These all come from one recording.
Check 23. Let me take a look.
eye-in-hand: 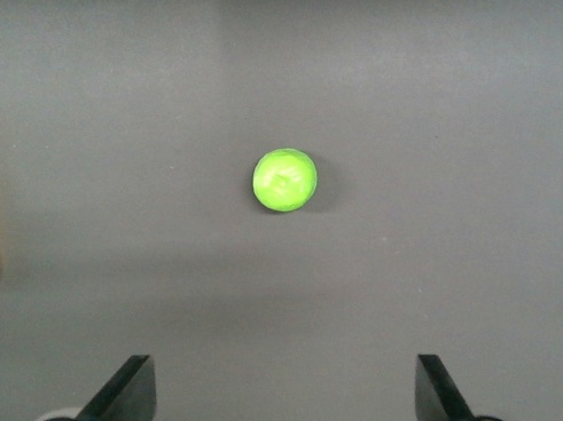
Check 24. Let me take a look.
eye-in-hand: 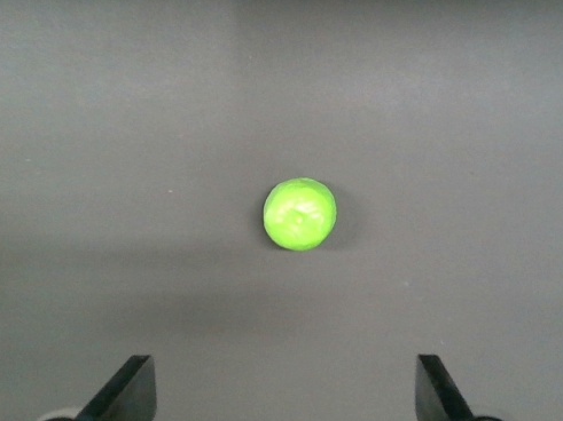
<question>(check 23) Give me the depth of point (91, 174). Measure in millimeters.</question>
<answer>~594 mm</answer>
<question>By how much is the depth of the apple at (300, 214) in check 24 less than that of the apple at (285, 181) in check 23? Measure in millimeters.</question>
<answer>69 mm</answer>
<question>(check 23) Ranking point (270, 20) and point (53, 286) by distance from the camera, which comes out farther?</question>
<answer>point (53, 286)</answer>
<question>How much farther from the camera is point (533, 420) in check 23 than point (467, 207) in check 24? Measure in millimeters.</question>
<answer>123 mm</answer>
